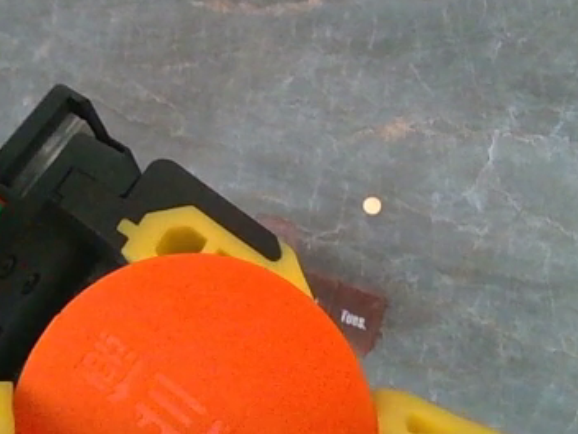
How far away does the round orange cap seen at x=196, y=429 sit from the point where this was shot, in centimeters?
7.7 centimeters, roughly.

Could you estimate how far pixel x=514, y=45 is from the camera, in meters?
Approximately 0.415 meters.

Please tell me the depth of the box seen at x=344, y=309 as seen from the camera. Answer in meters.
0.406 meters.

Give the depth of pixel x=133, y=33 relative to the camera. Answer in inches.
It's roughly 19.6 inches from the lens.

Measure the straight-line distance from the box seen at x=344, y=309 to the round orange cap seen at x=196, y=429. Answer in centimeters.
Close to 33.3 centimeters.

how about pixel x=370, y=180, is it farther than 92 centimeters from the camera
no

